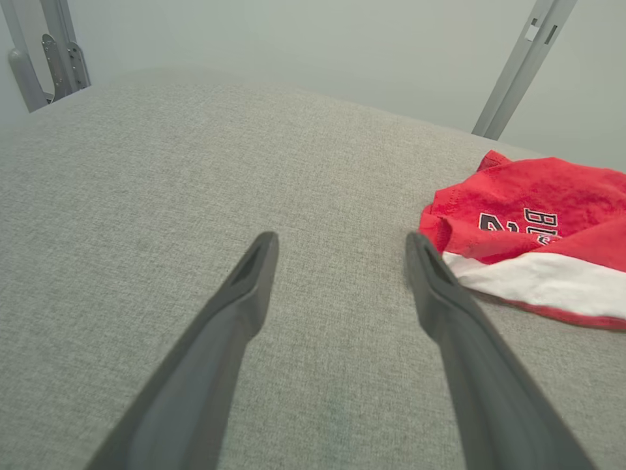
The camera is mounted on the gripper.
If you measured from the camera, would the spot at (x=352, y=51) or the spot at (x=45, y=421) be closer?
spot at (x=45, y=421)

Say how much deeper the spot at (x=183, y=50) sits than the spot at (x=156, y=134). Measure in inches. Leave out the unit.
15.0

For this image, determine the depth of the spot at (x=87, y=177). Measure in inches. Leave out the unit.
8.4

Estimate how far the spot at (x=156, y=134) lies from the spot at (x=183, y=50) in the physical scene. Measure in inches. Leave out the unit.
19.6

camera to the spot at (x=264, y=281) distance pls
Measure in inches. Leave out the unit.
3.6

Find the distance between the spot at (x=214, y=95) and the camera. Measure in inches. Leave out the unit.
12.8

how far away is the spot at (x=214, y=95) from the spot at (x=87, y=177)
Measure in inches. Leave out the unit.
6.3

